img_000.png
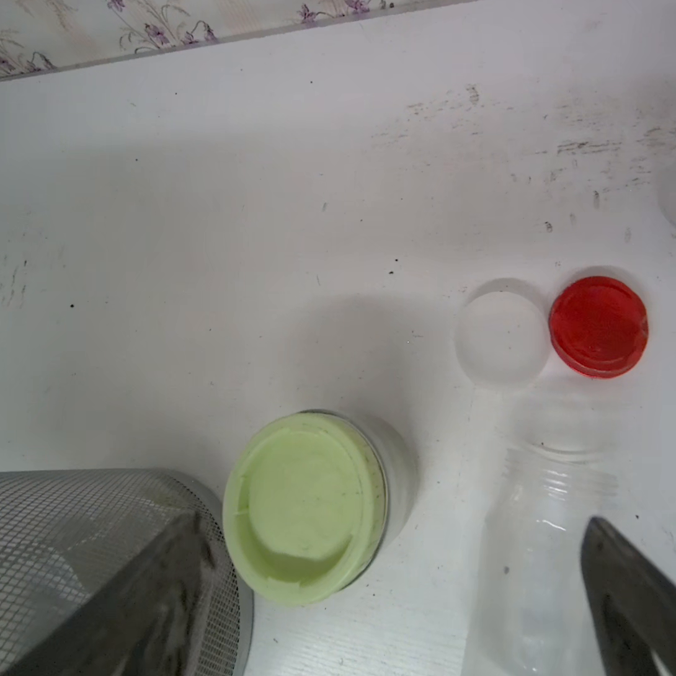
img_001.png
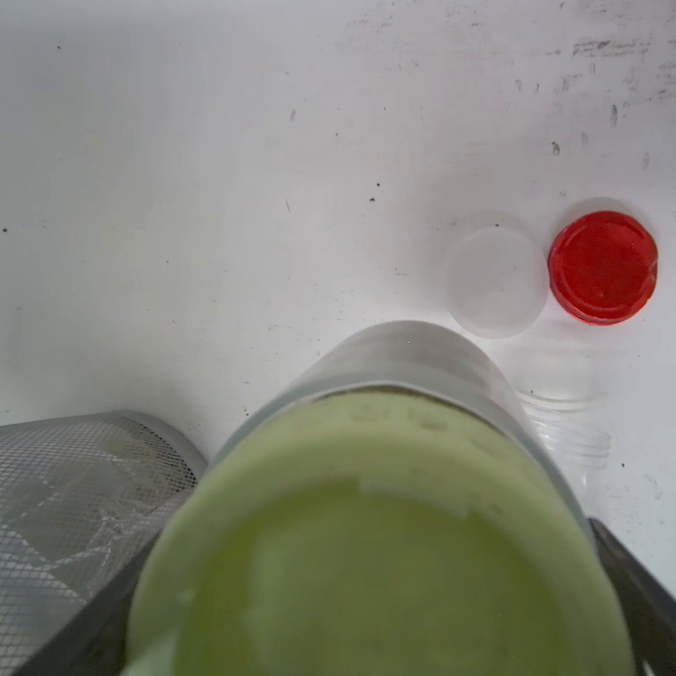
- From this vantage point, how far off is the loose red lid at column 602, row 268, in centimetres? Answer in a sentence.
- The photo places the loose red lid at column 602, row 268 at a depth of 25.3 centimetres.
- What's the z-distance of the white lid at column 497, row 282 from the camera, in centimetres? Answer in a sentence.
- From the viewpoint of this photo, the white lid at column 497, row 282 is 27.1 centimetres away.
